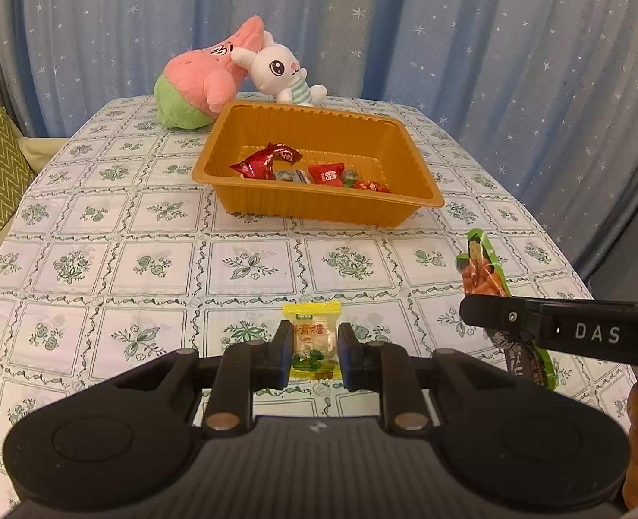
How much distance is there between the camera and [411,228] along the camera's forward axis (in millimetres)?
388

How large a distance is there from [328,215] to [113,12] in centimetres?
91.8

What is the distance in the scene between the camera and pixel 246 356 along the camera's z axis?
3.60 inches

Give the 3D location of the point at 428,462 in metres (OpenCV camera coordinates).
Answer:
(0.020, 0.038, 0.049)

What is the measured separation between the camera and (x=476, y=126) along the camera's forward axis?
819 millimetres

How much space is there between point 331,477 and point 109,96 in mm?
1142

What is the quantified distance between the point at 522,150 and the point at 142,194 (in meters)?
0.983

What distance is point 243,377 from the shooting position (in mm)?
79

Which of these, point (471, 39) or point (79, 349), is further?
point (471, 39)

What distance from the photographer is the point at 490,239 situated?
0.402 metres

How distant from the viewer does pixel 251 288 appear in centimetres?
29.3

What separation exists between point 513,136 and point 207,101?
0.849 meters

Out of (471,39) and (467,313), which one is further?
(471,39)

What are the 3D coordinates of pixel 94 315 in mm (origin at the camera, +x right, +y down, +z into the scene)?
(-203, 53, 238)

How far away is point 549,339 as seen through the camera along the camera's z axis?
0.344ft

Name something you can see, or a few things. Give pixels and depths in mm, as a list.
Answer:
- tray [308, 206]: 346 mm
- candy [312, 312]: 142 mm
- table [110, 219]: 322 mm

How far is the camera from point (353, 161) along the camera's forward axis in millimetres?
473

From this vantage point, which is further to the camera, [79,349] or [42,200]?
[42,200]
